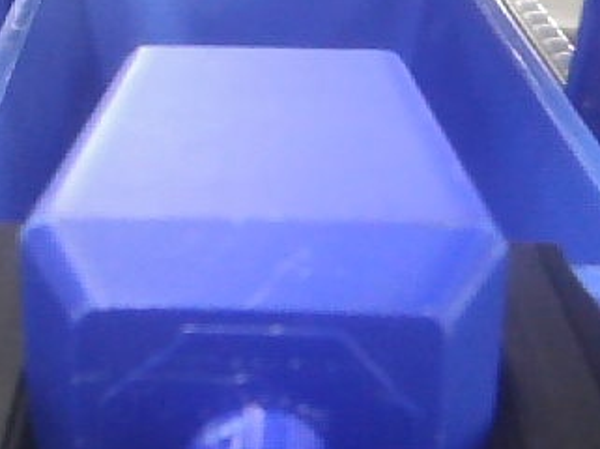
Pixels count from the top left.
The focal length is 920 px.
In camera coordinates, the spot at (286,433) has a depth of 8 cm.
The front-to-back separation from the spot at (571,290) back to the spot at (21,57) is 45 cm.
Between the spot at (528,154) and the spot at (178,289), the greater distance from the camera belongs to the spot at (528,154).
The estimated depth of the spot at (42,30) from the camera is 61 cm.
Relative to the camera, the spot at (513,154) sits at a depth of 59 cm.
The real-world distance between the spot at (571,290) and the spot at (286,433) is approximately 4 cm.
